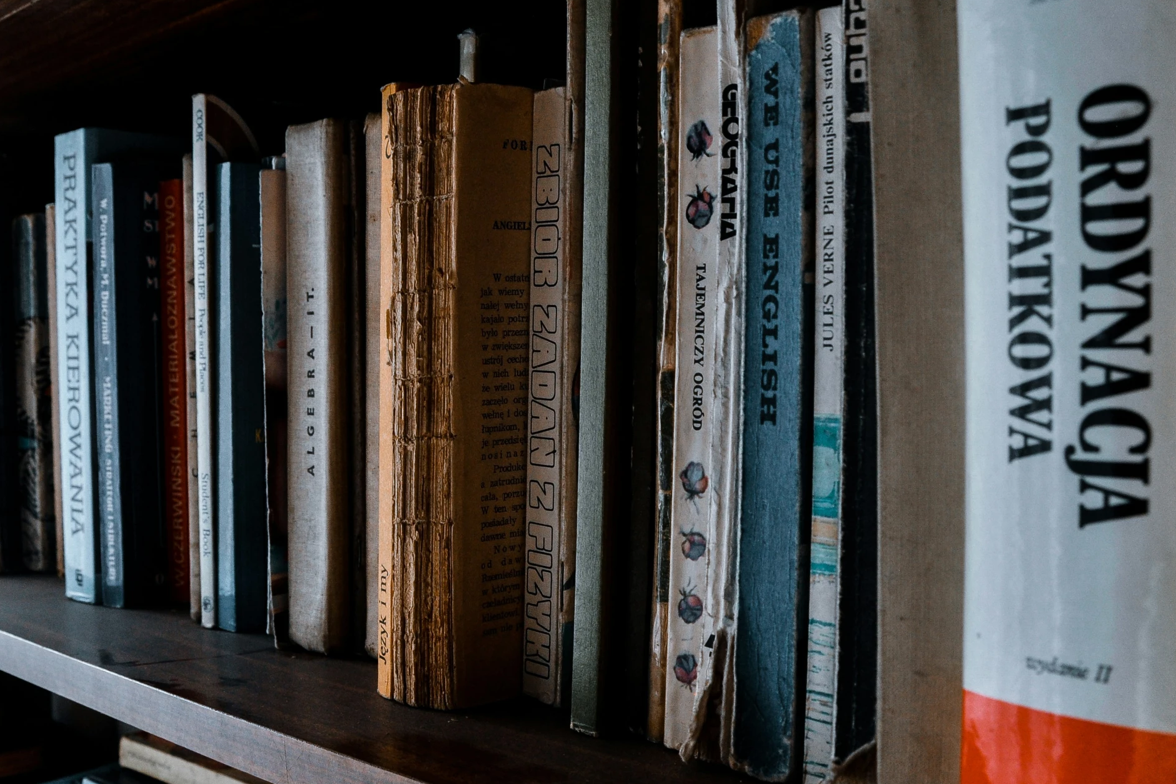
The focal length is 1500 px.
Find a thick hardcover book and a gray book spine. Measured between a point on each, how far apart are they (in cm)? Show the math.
Thick hardcover book: pixel (863, 354), depth ≈ 37.5 cm
Gray book spine: pixel (33, 393), depth ≈ 74.0 cm
Gap in the image plane ≈ 34.0 cm
Depth gap = 74.0 - 37.5 = 36.5 cm
Total distance = √(gap in the image plane² + depth gap²) = √(34.0² + 36.5²) = 49.9 cm
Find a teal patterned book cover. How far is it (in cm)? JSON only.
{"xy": [775, 397], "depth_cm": 40.3}
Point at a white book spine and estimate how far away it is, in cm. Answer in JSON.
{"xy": [728, 321], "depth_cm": 41.4}
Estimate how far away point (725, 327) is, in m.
0.41
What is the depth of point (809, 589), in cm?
39.8
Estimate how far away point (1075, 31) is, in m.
0.31
